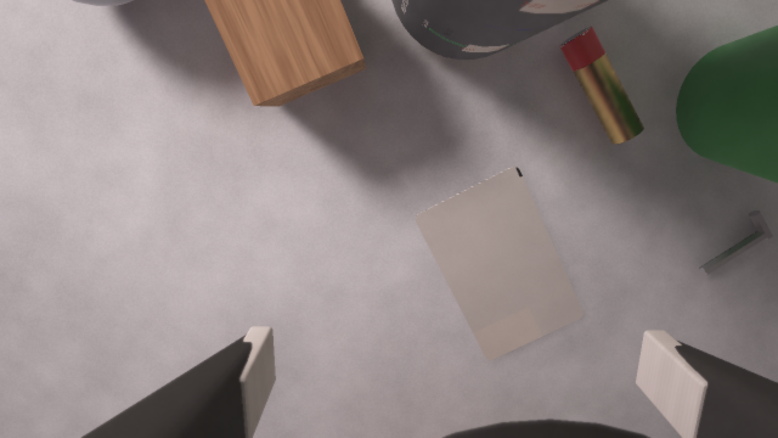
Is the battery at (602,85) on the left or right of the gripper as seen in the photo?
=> right
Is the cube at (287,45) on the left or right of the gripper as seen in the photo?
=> left
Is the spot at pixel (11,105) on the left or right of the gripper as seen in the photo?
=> left
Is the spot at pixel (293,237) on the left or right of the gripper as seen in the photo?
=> left
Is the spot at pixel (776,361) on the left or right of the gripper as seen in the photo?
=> right
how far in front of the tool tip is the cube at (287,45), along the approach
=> roughly 0.060 m
